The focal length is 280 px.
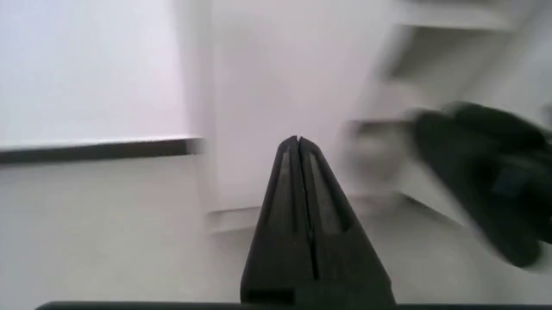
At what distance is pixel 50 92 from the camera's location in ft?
1.564

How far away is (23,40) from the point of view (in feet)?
1.360

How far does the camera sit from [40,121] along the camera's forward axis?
512mm

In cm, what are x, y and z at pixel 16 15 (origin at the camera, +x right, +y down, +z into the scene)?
(-36.8, -20.6, 39.8)

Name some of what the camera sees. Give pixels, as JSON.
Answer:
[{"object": "black slippers", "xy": [492, 186]}]

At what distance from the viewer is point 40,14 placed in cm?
40.2

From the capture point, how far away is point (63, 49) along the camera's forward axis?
0.441 meters

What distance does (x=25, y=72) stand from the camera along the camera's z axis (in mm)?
443

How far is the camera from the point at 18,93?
1.513ft

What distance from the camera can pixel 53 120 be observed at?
51.9cm

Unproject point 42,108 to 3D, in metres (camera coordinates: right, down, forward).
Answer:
(-0.410, -0.089, 0.492)
